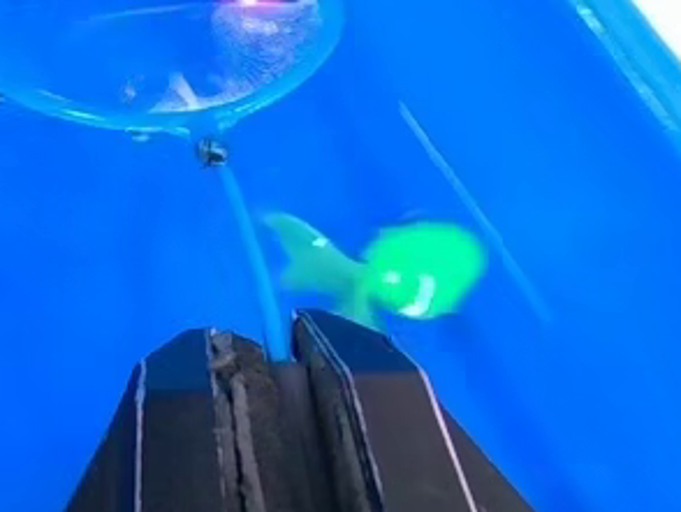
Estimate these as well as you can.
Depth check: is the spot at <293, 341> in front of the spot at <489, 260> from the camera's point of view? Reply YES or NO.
YES
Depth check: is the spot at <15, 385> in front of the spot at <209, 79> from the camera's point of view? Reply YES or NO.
YES
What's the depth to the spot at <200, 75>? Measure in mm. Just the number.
178
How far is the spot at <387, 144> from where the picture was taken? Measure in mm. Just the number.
178
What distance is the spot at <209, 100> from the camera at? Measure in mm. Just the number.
176
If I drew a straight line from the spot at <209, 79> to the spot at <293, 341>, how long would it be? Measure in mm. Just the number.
99
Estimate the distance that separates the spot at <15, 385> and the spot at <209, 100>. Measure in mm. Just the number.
66
